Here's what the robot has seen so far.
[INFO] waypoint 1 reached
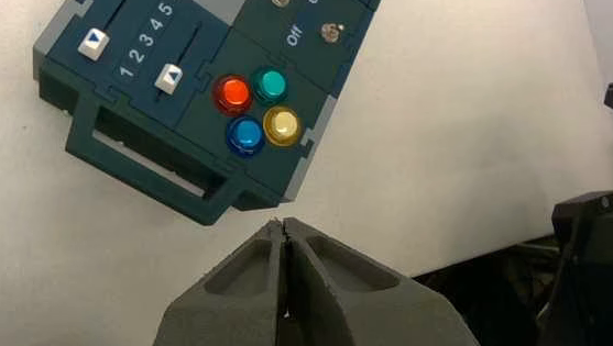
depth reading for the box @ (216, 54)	36.7 centimetres
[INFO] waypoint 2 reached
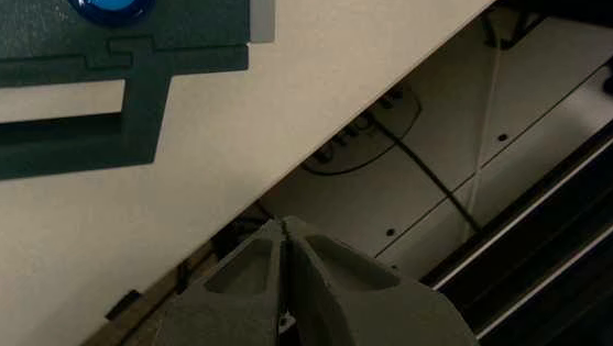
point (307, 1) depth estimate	27.7 centimetres
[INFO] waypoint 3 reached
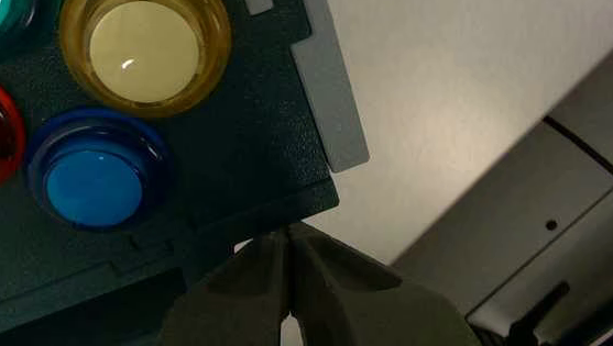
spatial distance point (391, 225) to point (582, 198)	23.5 centimetres
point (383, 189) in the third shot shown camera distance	25.0 centimetres
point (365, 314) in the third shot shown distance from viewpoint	8.2 centimetres
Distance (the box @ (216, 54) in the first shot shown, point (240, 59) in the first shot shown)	2.1 centimetres
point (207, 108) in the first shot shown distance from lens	35.9 centimetres
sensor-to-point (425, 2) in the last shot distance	19.7 centimetres
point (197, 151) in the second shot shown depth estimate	29.4 centimetres
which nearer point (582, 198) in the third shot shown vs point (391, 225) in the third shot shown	point (391, 225) in the third shot shown
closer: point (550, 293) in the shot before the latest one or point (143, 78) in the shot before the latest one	point (143, 78) in the shot before the latest one
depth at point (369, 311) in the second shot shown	8.3 centimetres
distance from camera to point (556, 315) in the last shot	39.4 centimetres
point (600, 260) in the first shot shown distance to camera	48.8 centimetres
